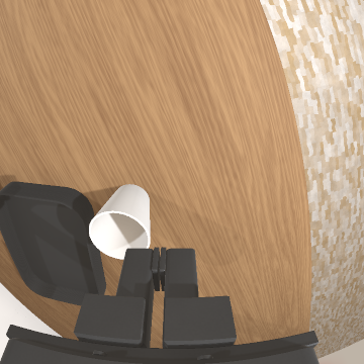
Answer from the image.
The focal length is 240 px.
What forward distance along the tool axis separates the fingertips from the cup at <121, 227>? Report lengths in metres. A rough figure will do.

roughly 0.21 m

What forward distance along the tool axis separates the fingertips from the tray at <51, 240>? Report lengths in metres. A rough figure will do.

roughly 0.25 m

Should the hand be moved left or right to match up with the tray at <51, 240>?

left

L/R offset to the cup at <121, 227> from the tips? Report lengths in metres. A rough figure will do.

left 0.08 m

